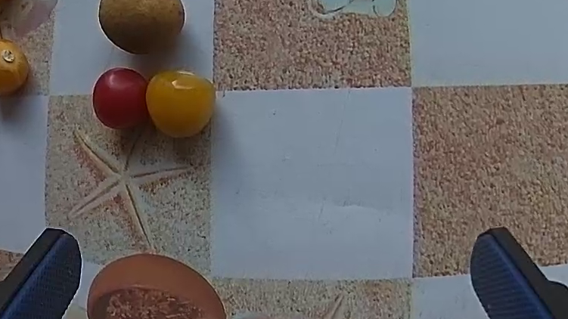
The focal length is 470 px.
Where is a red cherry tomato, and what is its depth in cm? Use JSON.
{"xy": [119, 94], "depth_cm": 14.3}
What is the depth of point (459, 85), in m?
0.145
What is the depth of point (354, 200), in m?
0.145
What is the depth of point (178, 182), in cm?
15.3
